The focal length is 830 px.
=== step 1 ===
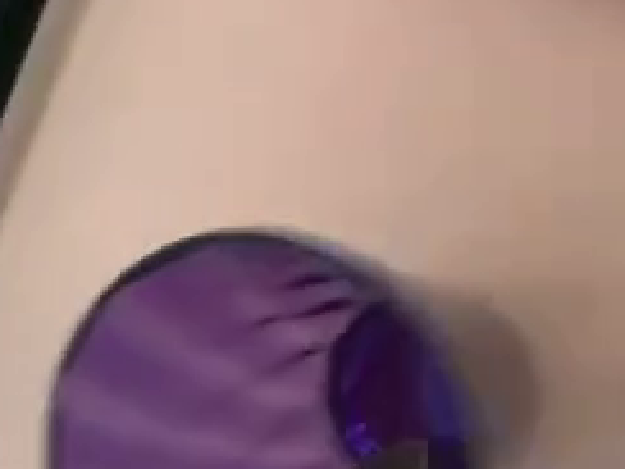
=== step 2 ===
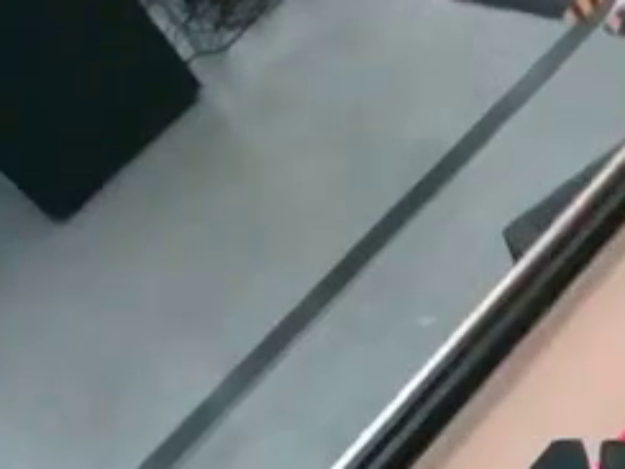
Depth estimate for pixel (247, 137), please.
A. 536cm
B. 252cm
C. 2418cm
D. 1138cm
B

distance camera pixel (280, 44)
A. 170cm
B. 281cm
B

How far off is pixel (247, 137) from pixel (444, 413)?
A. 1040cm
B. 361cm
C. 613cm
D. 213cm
D

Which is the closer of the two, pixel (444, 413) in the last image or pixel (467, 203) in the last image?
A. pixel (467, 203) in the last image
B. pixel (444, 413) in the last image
B

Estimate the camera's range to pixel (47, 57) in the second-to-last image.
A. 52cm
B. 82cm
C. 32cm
C

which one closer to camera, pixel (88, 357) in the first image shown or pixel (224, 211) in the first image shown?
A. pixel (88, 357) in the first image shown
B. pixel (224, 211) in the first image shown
A

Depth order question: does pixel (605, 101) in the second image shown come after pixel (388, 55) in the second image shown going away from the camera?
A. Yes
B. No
B

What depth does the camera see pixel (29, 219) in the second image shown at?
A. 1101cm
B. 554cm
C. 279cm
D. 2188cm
C

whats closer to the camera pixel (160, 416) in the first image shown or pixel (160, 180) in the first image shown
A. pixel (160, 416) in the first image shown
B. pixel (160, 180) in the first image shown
A

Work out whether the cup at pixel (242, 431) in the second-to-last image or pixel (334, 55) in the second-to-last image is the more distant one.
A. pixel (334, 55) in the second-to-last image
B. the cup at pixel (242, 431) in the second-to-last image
A

